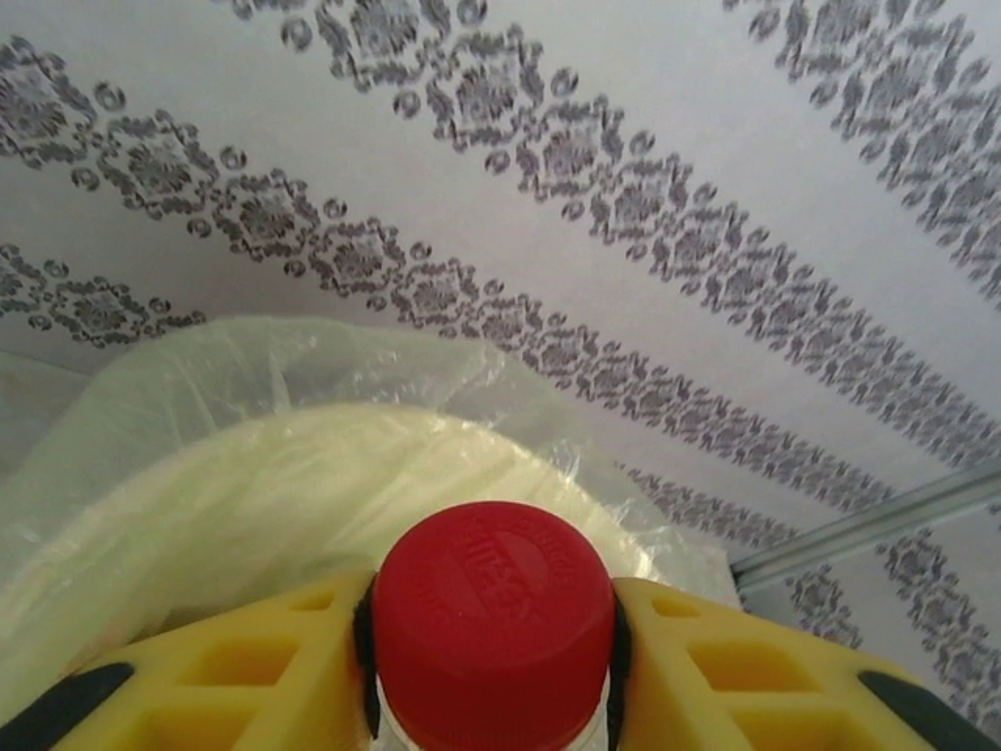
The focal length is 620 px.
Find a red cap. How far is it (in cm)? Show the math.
Position in the image: (495, 601)
Edges: (374, 626), (612, 626)
Apparent size = 612 − 374 = 238 px
Physical size ≈ 3.0 cm
Depth = focal length × physical size / apparent size = 620 × 3.0 / 238 = 7.8 cm
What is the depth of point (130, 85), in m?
0.289
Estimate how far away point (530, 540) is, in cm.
8.5
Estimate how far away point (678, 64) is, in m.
0.310
